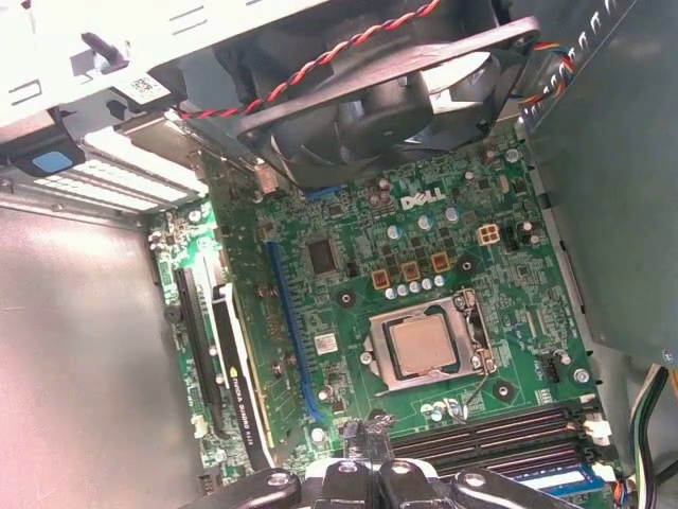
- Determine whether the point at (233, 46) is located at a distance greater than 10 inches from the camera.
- No.
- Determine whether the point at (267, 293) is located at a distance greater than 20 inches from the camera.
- No.
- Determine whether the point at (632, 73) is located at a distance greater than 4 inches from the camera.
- Yes.
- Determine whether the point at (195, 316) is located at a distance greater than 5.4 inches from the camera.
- Yes.
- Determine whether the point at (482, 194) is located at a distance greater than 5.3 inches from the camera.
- Yes.
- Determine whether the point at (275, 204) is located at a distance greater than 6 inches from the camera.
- Yes.
